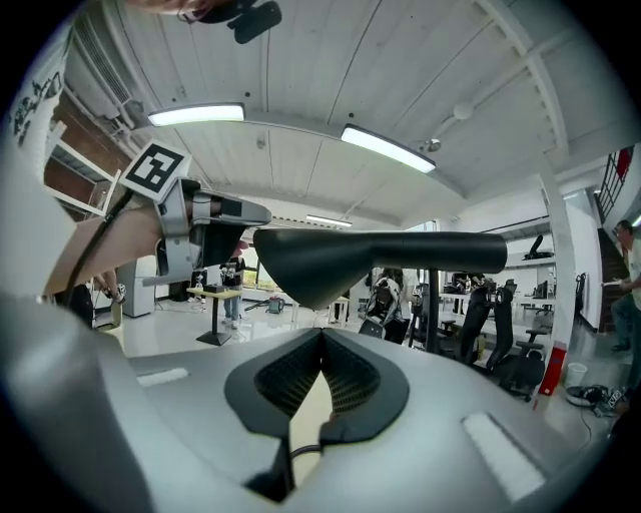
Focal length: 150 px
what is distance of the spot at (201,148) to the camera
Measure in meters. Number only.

1.55

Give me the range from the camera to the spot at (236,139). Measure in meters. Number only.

1.49

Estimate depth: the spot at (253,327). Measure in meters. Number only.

2.26

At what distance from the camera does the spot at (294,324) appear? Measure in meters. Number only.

2.70

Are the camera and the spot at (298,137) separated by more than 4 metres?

No.

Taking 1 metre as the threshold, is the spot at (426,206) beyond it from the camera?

Yes.

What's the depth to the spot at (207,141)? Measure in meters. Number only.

1.45

